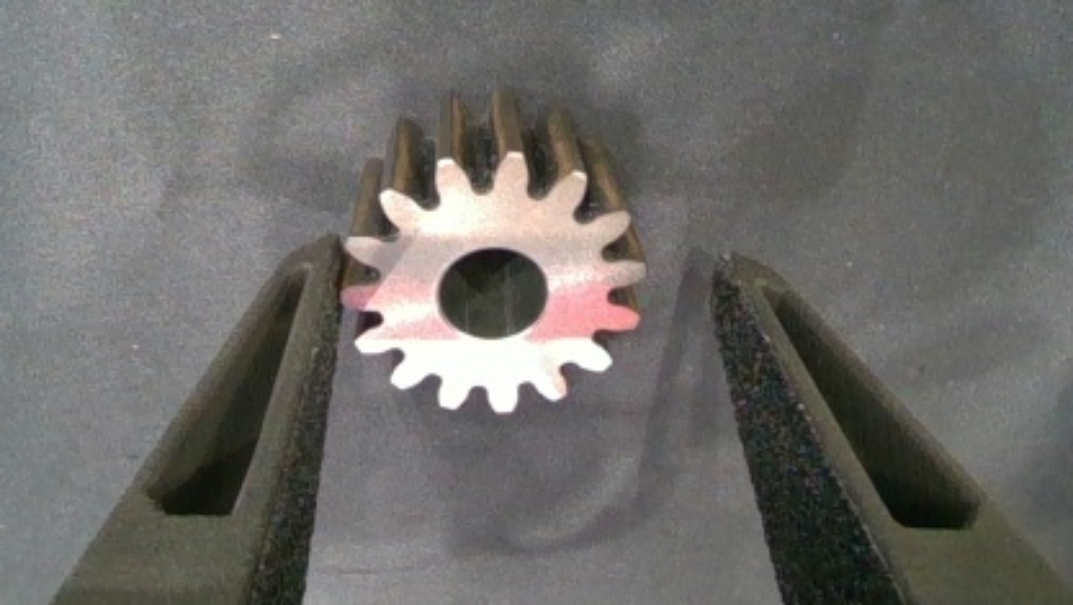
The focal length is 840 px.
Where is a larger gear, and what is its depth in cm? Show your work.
Location: (495, 281)
Opposite edges: (487, 397), (503, 93)
Size in the image = sqrt((503 - 487)^2 + (397 - 93)^2) = 304 px
Actual size ≈ 4.5 cm
Depth = focal length * actual size / size in the image = 840 * 4.5 / 304 = 12.4 cm
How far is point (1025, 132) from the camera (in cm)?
13.2
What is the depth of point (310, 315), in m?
0.107
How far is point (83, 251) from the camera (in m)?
0.139
